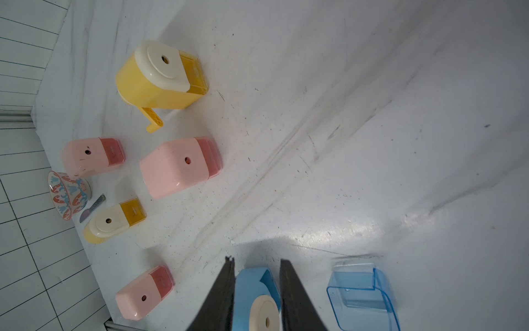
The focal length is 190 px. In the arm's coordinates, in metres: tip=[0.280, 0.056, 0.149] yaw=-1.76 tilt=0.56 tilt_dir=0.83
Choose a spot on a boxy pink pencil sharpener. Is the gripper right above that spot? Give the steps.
Boxy pink pencil sharpener: at (91, 155)
Going straight down, the gripper lands at: (314, 192)
Offset right in the picture ≈ -0.386 m
Offset up in the picture ≈ 0.020 m
Picture right, in the arm's axes = (cos(yaw), sin(yaw)) = (cos(-1.76), sin(-1.76)) = (-0.188, -0.982)
Picture up, in the arm's axes = (-sin(yaw), cos(yaw)) = (0.982, -0.188)
Move = offset right * picture right + offset up * picture up = -0.386 * (-0.188, -0.982) + 0.020 * (0.982, -0.188) = (0.092, 0.375) m
Goal = tip + move = (0.280, 0.056) + (0.092, 0.375) = (0.372, 0.431) m
Length of the move = sqrt(0.092^2 + 0.375^2) = 0.386 m
Lined up (within 0.02 m)? 0.386 >= 0.02, so no
